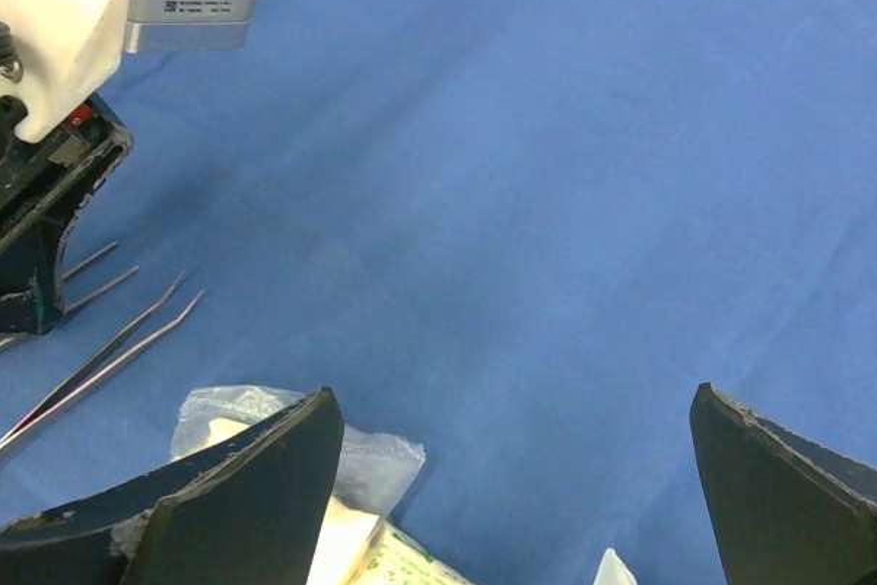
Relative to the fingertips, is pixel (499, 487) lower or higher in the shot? Lower
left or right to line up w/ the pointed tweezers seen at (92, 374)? Left
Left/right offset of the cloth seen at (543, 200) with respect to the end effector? Right by 1.3 centimetres
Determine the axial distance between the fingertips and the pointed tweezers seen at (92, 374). 6.8 centimetres
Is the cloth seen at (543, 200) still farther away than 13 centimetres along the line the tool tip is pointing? Yes
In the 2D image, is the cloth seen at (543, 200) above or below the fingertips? Above
